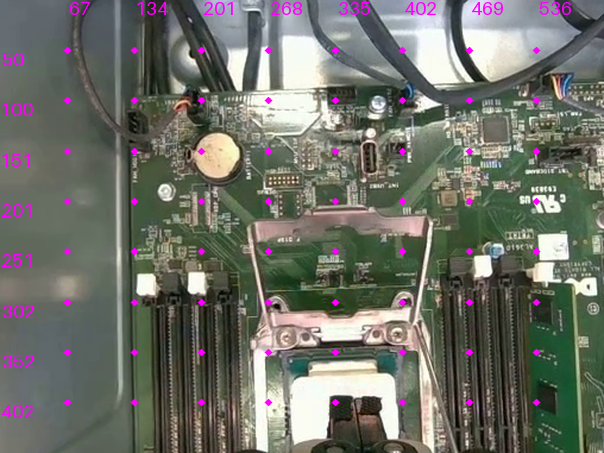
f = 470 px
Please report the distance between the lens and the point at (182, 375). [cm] 20.3 cm
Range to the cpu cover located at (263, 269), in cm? 20.6 cm
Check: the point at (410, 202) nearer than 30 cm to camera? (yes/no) Yes
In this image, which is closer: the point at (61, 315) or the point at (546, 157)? The point at (61, 315)
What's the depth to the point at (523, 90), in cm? 20.5 cm
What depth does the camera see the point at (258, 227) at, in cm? 20.4 cm
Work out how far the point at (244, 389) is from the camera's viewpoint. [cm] 20.1 cm
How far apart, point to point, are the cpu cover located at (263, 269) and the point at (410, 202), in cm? 7.0 cm
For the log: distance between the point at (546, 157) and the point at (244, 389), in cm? 16.2 cm
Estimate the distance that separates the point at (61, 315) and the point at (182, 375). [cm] 6.2 cm
